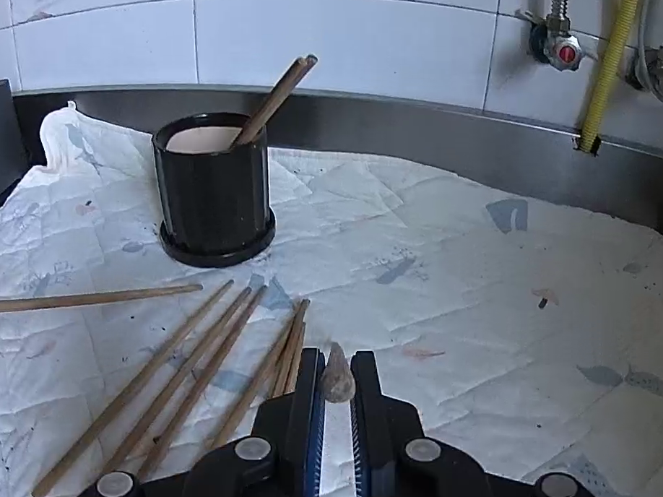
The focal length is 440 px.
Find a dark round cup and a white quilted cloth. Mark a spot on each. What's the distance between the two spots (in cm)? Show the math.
Dark round cup: at (212, 186), depth ≈ 34.7 cm
White quilted cloth: at (545, 336), depth ≈ 32.2 cm
Gap in the image plane ≈ 29.3 cm
Depth gap = 34.7 − 32.2 = 2.5 cm
Distance = √(gap in the image plane² + depth gap²) = √(29.3² + 2.5²) = 29.4 cm
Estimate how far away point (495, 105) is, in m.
0.436
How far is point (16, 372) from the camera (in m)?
0.265
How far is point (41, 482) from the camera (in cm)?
19.9
